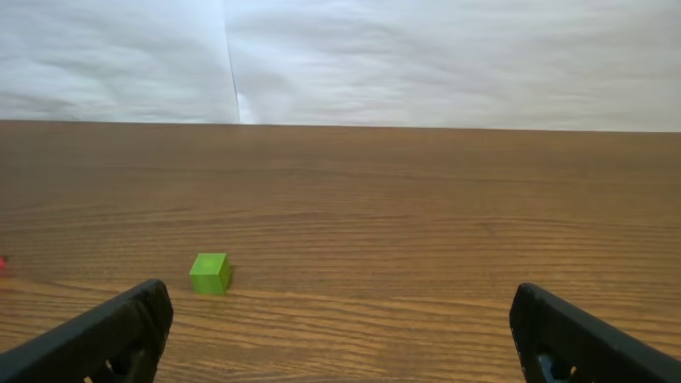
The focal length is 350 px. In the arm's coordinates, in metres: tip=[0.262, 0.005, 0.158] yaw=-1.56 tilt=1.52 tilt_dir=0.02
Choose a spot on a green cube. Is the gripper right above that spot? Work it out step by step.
Green cube: pixel (211, 272)
Where the gripper would land: below the picture
Offset right in the picture ≈ -0.118 m
Offset up in the picture ≈ 0.155 m
Picture right, in the arm's axes = (cos(yaw), sin(yaw)) = (cos(-1.56), sin(-1.56)) = (0.011, -1.000)
Picture up, in the arm's axes = (-sin(yaw), cos(yaw)) = (1.000, 0.011)
Move = offset right × picture right + offset up × picture up = -0.118 × (0.011, -1.000) + 0.155 × (1.000, 0.011) = (0.154, 0.120) m
New position = tip + move = (0.262, 0.005) + (0.154, 0.120) = (0.416, 0.125) m
Distance to move = √(0.154² + 0.120²) = 0.195 m
Lined up (within 0.02 m)? 0.195 ≥ 0.02, so no
